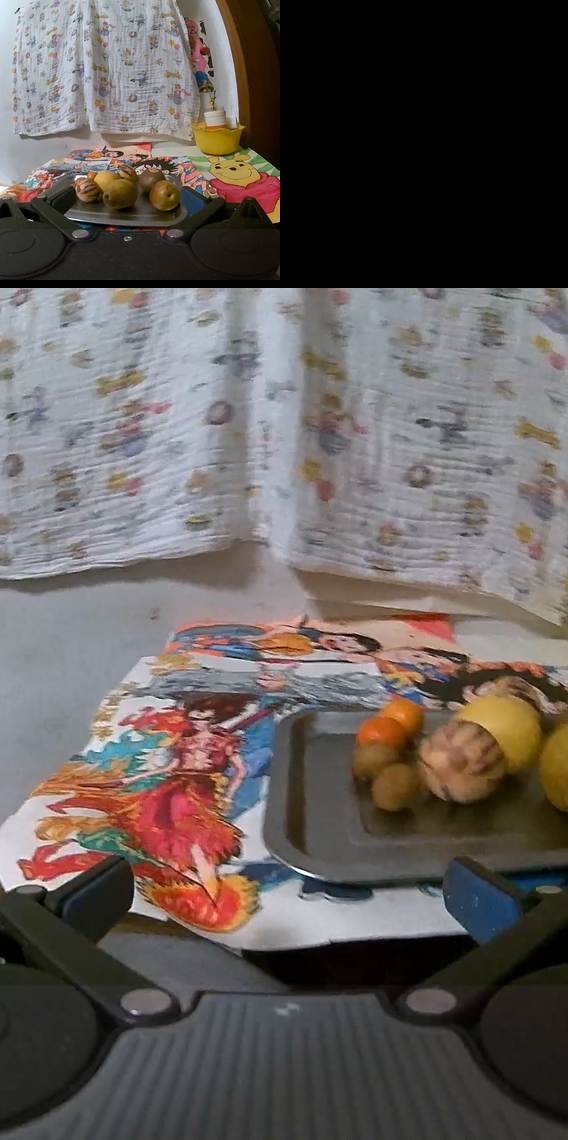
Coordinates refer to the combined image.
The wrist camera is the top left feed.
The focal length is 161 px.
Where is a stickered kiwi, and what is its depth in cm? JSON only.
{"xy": [152, 179], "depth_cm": 31.4}
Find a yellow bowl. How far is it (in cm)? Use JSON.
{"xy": [218, 137], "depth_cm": 45.7}
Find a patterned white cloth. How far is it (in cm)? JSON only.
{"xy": [102, 71], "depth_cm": 60.9}
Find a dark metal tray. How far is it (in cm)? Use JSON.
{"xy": [126, 213], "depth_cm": 26.9}
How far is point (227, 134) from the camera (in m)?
0.437
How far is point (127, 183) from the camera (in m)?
0.275
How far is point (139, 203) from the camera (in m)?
0.297
